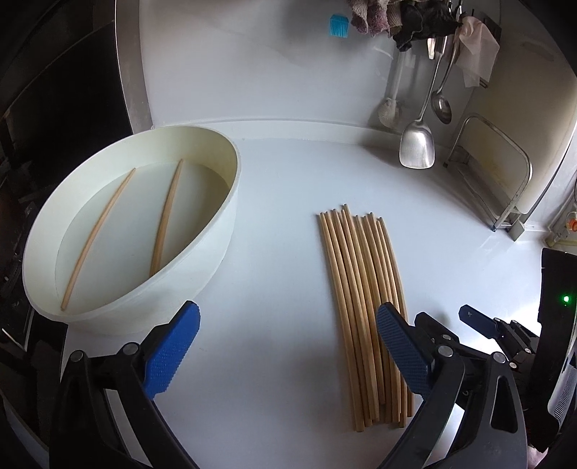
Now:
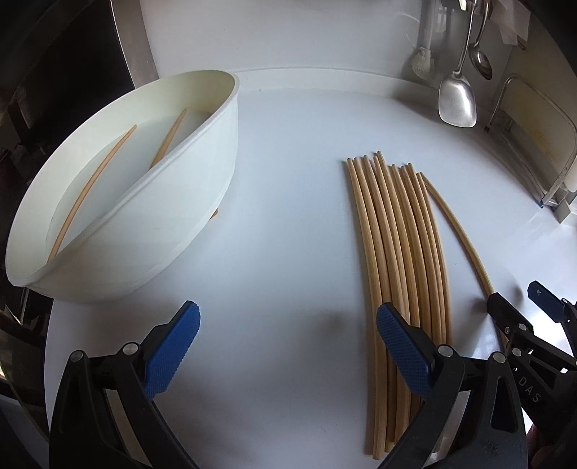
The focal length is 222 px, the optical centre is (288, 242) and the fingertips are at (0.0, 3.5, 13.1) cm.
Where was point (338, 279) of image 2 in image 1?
[313, 313]
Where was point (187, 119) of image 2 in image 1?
[185, 171]
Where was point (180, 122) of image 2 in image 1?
[179, 173]
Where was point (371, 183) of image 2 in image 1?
[339, 233]
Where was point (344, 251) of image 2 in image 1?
[318, 290]
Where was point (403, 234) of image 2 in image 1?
[364, 273]
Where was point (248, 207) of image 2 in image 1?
[243, 256]
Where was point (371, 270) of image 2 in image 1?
[340, 303]
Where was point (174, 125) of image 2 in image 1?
[174, 175]
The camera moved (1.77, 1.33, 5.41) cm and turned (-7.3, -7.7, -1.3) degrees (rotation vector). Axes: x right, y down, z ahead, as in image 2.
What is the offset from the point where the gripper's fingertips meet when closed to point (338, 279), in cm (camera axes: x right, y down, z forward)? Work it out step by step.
Match in image 1: (313, 313)
Lens distortion: small
Corrected for the turn = (313, 313) rotated by (7.3, 7.7, 1.3) degrees = (341, 285)
Shift in y = 285 - 279 = 6 px, too small to triangulate
Depth by eye ≈ 14.0 cm
Right of the camera = (x - centre x) · depth / focal length = (338 - 288) · 14.0 / 222 = 3.2 cm
Down from the camera = (y - centre y) · depth / focal length = (279 - 242) · 14.0 / 222 = 2.3 cm
From the fingertips = (right, down, depth) - fingertips = (3.2, 2.3, 14.0) - (0.0, 3.5, 13.1) = (3.2, -1.2, 0.9) cm
Between the fingers? maybe
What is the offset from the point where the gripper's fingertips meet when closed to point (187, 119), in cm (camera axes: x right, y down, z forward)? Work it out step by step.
Match in image 1: (185, 171)
Lens distortion: too large to triangulate
Depth by eye ≈ 21.9 cm
Right of the camera ≈ -12.2 cm
Down from the camera ≈ -14.9 cm
From the fingertips = (right, down, depth) - fingertips = (-12.2, -14.9, 21.9) - (0.0, 3.5, 13.1) = (-12.2, -18.4, 8.8) cm
Between the fingers? no
